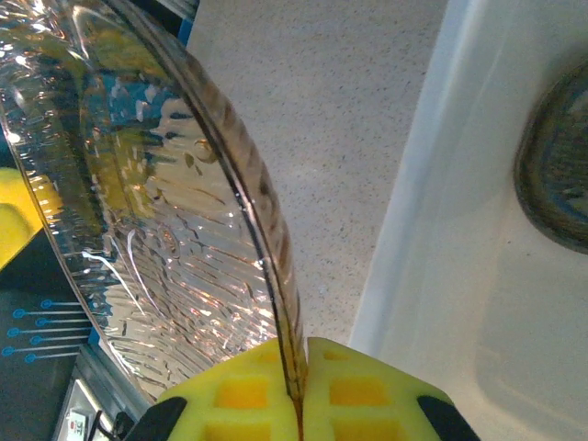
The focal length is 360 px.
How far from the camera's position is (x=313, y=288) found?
16.12 inches

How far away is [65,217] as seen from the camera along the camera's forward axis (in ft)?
0.55

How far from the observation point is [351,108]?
0.42 m

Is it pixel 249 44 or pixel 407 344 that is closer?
pixel 407 344

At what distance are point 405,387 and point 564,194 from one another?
0.26m

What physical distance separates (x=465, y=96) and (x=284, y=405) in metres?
0.17

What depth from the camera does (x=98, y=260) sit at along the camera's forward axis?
0.17 meters

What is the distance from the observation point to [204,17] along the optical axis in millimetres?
665

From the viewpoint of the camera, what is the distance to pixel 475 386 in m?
0.29

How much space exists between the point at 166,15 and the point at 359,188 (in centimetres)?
59.5

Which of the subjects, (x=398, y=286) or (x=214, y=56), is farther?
(x=214, y=56)

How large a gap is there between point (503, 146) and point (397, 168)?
0.11m

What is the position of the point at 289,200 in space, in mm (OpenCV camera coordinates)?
(-7, -30, 455)

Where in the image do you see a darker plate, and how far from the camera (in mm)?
[560, 165], 259 mm

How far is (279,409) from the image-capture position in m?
0.06

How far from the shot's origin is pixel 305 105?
0.47 meters

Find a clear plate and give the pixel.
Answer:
(156, 184)

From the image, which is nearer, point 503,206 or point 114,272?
point 114,272

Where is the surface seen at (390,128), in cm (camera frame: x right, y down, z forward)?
(10.1, -10.3, 38.3)
